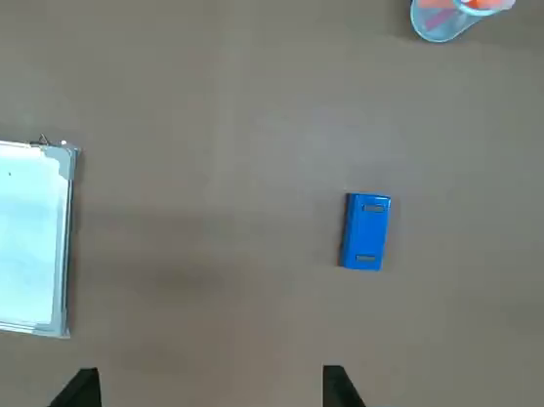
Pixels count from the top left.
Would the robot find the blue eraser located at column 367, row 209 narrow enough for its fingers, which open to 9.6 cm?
Yes.

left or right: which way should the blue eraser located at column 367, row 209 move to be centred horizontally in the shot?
Left.

